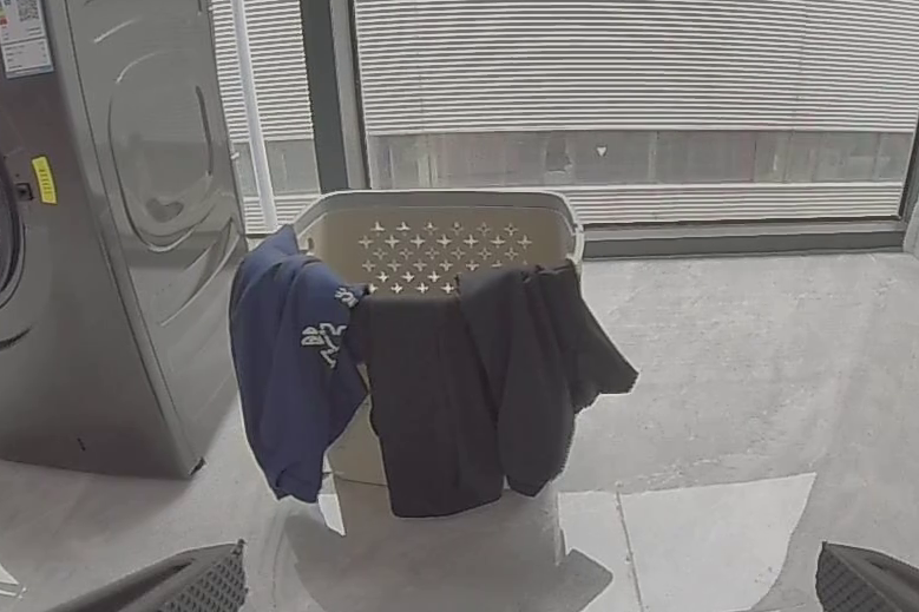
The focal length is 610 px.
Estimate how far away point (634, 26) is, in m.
1.313
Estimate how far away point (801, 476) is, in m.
0.814
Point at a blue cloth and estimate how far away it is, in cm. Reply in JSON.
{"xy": [289, 303], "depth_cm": 64.7}
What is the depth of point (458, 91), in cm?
135.7
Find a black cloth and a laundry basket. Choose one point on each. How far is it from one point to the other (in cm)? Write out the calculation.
Black cloth: at (485, 379), depth ≈ 67.3 cm
Laundry basket: at (414, 241), depth ≈ 91.3 cm
Offset across the image ≈ 19.4 cm
Depth offset = 91.3 - 67.3 = 24.0 cm
Straight-line distance = sqrt(offset across the image^2 + depth offset^2) = sqrt(19.4^2 + 24.0^2) = 30.9 cm
